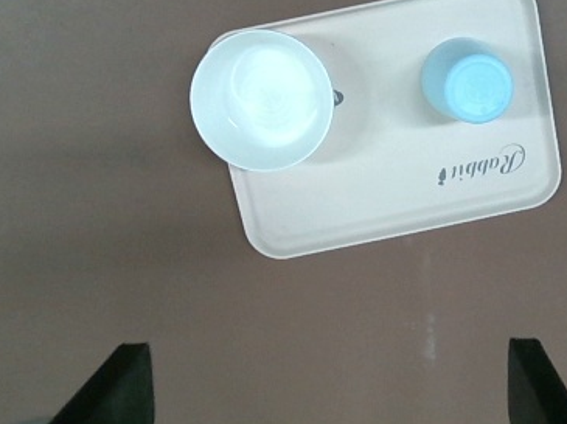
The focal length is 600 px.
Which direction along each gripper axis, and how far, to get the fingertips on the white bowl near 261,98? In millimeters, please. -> Travel 89 millimeters left, 51 millimeters up and 383 millimeters forward.
